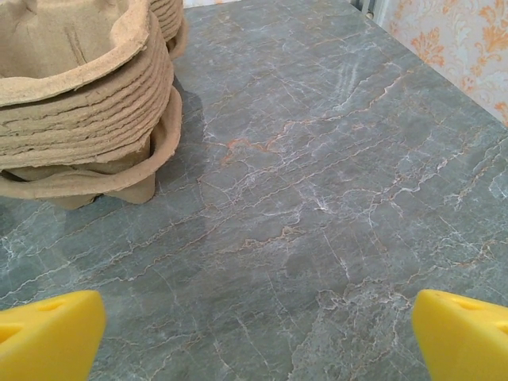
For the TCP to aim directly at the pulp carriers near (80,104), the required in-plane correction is three inches to the left and two inches up.
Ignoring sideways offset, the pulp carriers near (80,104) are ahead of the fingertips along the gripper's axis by two inches.
